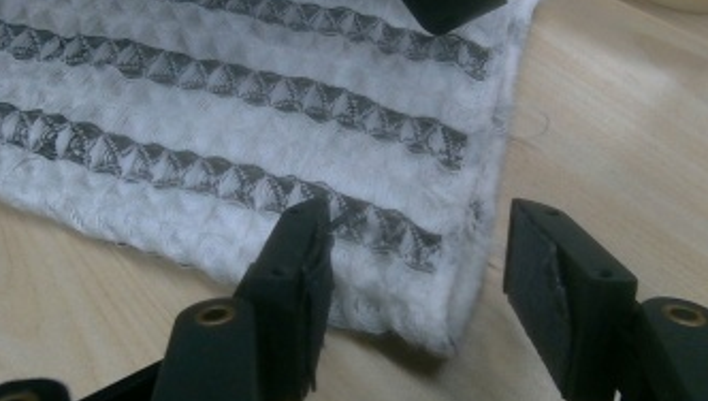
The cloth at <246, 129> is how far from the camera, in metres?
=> Somewhere near 0.136 m.
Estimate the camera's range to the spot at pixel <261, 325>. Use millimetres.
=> Its depth is about 68 mm.
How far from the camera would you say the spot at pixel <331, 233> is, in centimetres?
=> It's roughly 11.6 cm from the lens.
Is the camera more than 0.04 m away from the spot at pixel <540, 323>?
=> yes
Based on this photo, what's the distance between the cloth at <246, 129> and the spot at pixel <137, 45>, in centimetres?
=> Approximately 5.3 cm.
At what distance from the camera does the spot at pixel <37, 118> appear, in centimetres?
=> Somewhere near 14.1 cm.
